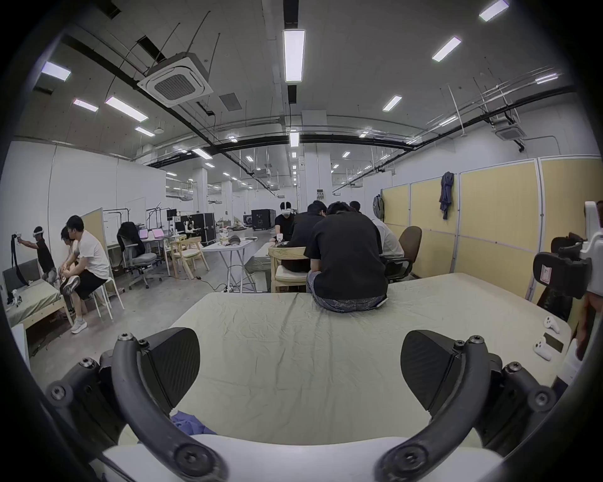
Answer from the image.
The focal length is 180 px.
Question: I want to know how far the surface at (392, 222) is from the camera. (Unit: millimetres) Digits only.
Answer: 2885

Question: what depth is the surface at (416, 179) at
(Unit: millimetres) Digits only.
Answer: 6808

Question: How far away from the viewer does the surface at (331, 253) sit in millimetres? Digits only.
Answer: 911

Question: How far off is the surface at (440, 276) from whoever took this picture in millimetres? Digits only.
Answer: 1080

